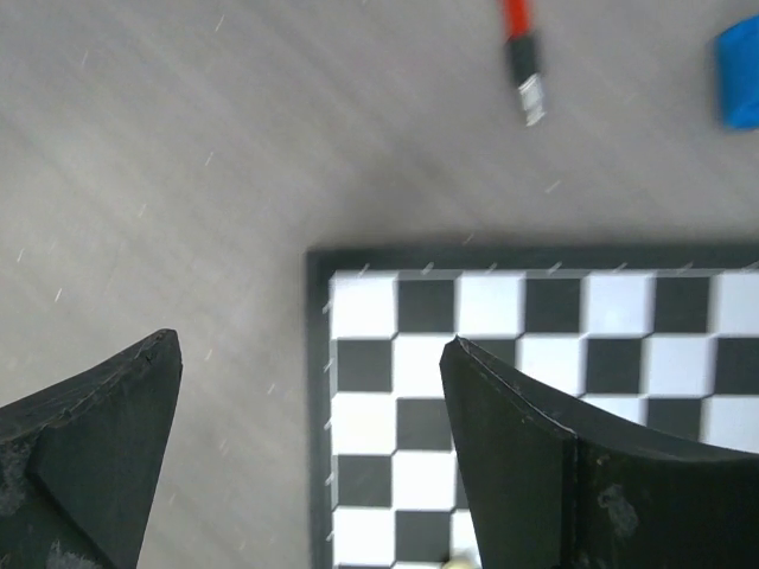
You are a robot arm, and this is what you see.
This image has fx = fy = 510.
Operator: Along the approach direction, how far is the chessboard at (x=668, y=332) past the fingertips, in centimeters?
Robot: 8.1
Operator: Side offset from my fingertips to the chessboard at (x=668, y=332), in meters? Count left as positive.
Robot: -0.199
